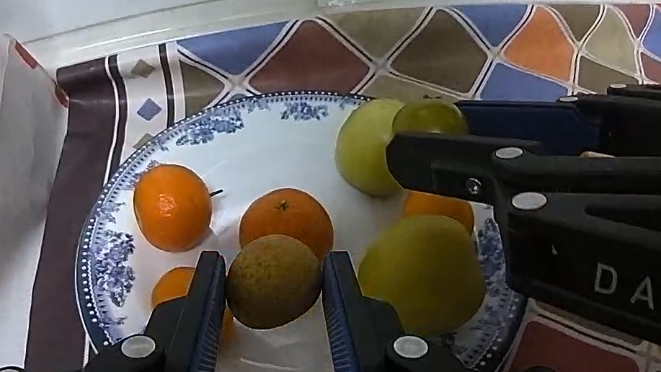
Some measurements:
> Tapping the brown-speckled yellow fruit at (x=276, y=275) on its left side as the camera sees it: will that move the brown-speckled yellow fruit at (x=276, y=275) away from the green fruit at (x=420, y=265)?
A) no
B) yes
A
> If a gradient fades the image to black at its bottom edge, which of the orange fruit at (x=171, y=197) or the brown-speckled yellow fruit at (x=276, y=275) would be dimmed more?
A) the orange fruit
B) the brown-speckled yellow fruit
B
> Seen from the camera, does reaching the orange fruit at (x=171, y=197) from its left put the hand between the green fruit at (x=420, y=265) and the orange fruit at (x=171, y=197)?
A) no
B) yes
A
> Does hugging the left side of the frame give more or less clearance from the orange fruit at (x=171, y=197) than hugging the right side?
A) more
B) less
B
